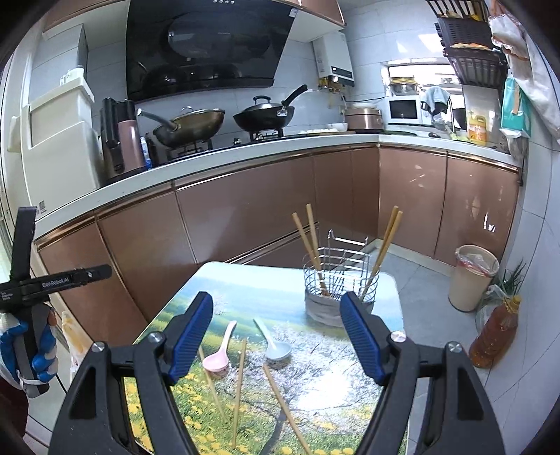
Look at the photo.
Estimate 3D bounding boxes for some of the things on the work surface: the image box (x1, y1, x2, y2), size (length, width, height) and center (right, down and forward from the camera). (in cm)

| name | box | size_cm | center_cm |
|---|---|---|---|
| pink spoon | [202, 321, 237, 373] | [12.7, 4.3, 2.7] | [-10.7, 23.7, 36.7] |

